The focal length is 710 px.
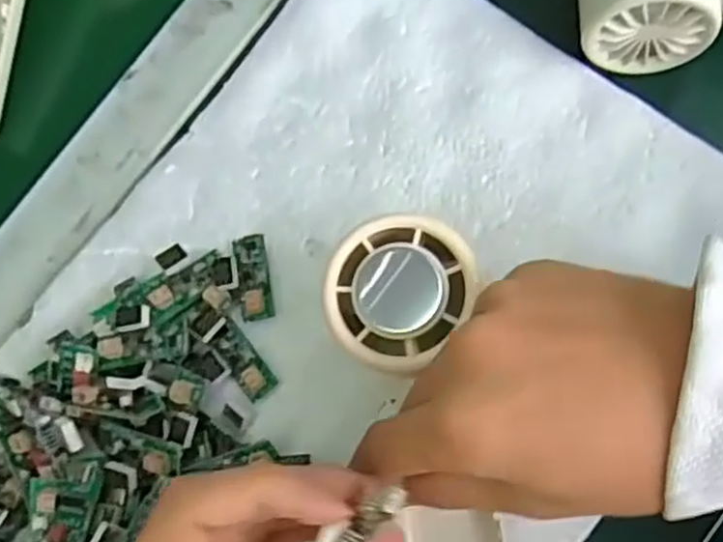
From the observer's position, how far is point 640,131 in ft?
0.991

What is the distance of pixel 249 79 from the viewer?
357 millimetres

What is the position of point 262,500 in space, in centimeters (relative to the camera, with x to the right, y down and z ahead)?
(-2.7, 6.4, 19.6)

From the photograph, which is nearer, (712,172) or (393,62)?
(712,172)

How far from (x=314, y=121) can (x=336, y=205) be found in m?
0.044

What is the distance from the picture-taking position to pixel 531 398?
0.596 feet

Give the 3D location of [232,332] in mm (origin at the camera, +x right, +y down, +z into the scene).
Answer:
(-52, 28, 312)

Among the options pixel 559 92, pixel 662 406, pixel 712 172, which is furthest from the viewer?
pixel 559 92

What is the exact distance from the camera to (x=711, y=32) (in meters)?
0.288

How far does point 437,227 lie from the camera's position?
9.84 inches

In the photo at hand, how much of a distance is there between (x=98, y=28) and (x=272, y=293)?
0.719ft

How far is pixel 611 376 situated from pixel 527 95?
0.174 metres

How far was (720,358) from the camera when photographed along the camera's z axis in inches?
6.71

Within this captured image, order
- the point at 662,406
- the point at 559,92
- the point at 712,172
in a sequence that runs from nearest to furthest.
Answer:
the point at 662,406 → the point at 712,172 → the point at 559,92

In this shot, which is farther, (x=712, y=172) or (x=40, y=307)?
(x=40, y=307)

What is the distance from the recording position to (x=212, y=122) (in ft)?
1.169

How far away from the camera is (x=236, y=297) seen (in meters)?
0.318

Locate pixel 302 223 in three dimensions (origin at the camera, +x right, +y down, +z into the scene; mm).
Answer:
(-24, -18, 324)

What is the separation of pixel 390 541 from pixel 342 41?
23.4 centimetres

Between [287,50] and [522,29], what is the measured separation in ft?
0.353

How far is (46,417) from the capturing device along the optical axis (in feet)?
0.970

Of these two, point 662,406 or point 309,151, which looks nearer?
point 662,406

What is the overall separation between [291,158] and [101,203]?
9.6cm
